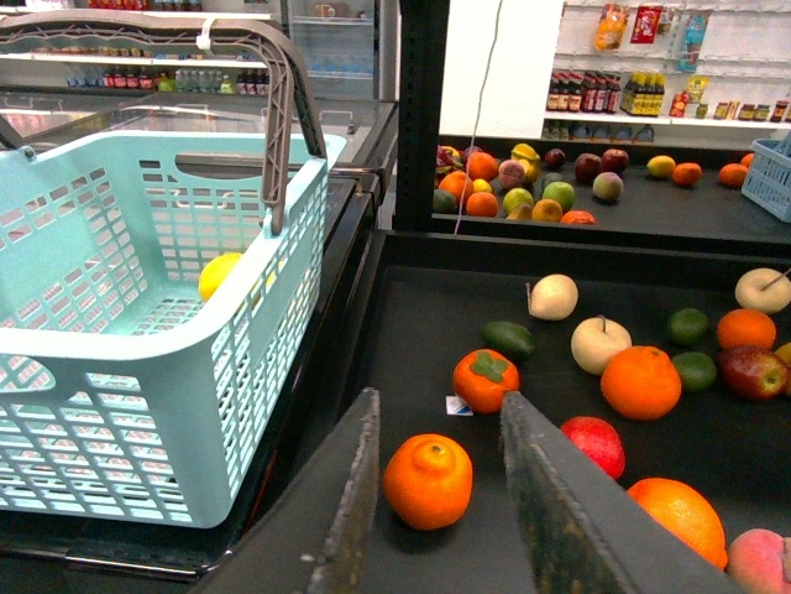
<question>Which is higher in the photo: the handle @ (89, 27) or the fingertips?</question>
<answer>the handle @ (89, 27)</answer>
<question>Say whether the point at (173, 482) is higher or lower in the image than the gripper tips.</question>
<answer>lower</answer>
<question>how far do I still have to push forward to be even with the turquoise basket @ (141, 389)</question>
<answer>approx. 10.5 centimeters</answer>
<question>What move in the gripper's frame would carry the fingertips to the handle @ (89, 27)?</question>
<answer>left by 20.5 centimeters, then up by 6.5 centimeters, then forward by 28.3 centimeters</answer>
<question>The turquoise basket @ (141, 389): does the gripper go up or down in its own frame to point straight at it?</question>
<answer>down</answer>
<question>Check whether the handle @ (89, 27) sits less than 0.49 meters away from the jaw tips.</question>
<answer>yes</answer>
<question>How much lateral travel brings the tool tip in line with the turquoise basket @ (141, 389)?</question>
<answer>left by 13.0 centimeters</answer>
